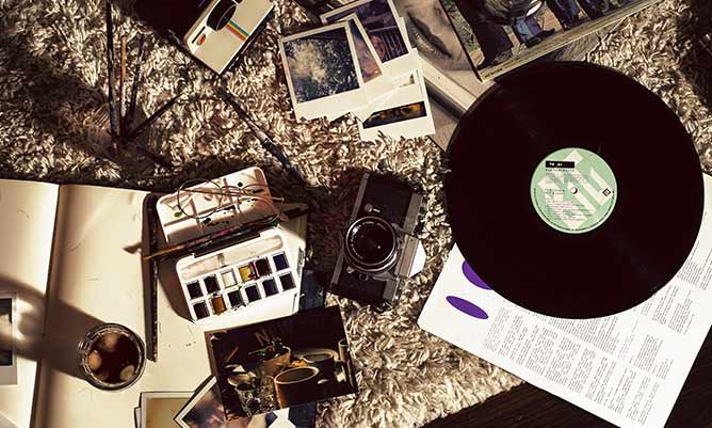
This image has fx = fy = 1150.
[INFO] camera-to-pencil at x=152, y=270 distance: 1.31 m.
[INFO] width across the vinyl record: 0.30 m.
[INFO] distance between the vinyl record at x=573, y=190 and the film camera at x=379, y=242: 0.24 m.
